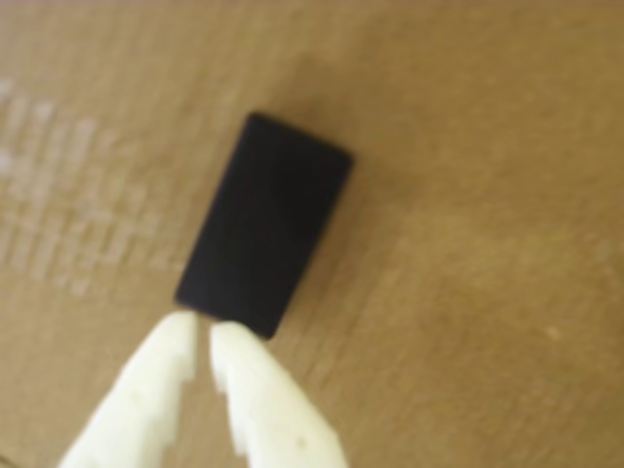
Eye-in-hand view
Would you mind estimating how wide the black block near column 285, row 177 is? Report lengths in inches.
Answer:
About 0.8 in.
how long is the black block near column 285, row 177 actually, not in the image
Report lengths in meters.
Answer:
About 0.039 m.
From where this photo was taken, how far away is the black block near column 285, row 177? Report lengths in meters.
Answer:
About 0.156 m.
